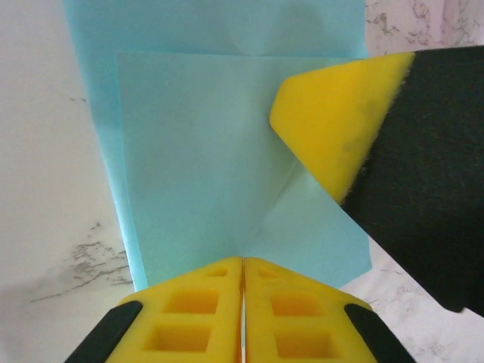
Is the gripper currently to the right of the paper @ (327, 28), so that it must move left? No.
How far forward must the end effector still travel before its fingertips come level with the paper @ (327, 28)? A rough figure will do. 0.04 m.
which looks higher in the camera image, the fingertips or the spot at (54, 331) The fingertips.
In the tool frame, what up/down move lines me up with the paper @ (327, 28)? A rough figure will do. Up 0.07 m.
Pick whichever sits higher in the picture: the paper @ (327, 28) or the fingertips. The paper @ (327, 28).
